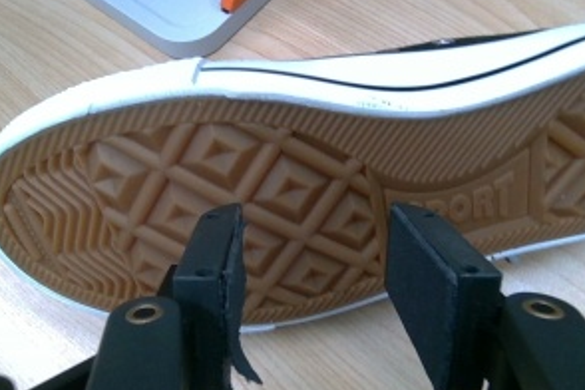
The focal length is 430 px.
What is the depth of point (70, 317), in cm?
17.3
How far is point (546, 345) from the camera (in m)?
0.060
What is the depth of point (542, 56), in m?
0.127
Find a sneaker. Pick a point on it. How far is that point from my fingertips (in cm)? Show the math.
Where the fingertips would meet: pixel (314, 231), depth ≈ 11.2 cm
Sneaker: pixel (528, 132), depth ≈ 12.9 cm
Ahead = object depth - fingertip depth = 12.9 - 11.2 = 1.7 cm
Right of the fingertips ≈ 6.6 cm
Down from the fingertips ≈ -2.9 cm
Distance = √(ahead² + right² + down²) = √(1.7² + 6.6² + (-2.9)²) = 7.4 cm
